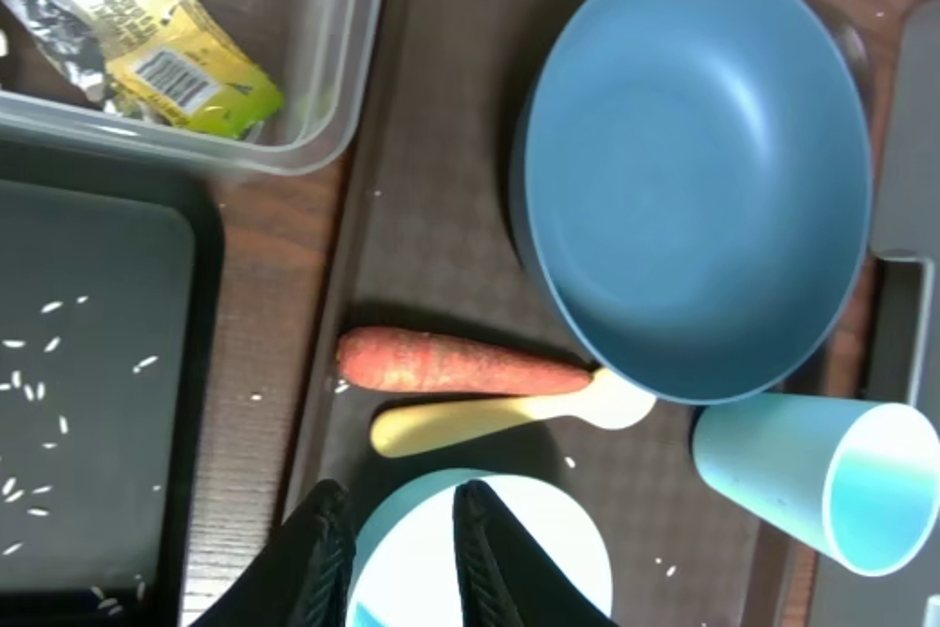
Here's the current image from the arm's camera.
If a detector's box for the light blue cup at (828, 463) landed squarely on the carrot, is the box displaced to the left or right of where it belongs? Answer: left
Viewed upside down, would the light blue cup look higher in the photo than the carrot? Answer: yes
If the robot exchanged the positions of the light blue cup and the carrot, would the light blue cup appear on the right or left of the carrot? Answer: left
